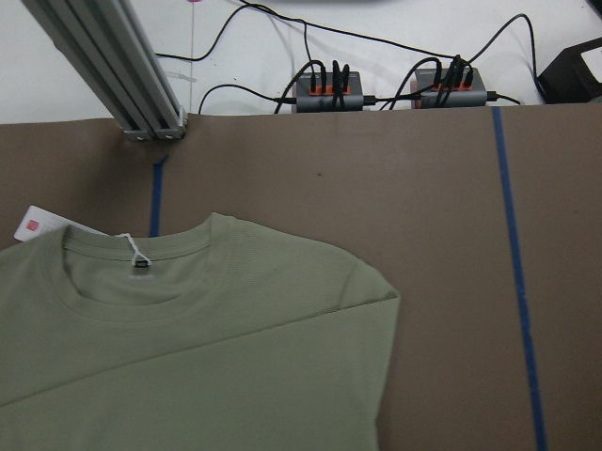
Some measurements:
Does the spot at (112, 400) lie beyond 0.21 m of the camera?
Yep.

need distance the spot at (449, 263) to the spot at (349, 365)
About 0.155 m.

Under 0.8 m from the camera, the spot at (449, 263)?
Yep.

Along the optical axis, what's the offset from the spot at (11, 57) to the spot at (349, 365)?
About -0.205 m.

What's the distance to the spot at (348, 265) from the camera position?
About 0.473 m.

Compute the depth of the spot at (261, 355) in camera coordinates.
About 0.447 m.

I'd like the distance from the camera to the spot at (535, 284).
About 0.472 m.

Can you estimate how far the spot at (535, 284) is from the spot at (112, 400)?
About 0.458 m.

